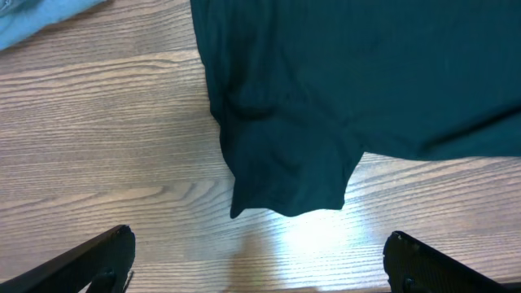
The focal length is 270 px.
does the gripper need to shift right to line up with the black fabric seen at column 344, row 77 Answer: yes
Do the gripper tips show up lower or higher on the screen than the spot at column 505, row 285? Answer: In the shot, the gripper tips appear higher than the spot at column 505, row 285.
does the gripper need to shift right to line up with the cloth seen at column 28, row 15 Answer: no
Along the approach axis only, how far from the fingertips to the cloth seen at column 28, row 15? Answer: About 20.8 centimetres, forward only.
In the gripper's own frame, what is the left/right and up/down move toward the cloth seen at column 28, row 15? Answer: You'd move 22.2 centimetres to the left and 7.5 centimetres up.
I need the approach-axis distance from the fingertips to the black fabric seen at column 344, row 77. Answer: I'd say 23.3 centimetres.
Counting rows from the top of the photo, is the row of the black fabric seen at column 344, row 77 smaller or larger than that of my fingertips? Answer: The row number is smaller for the black fabric seen at column 344, row 77.
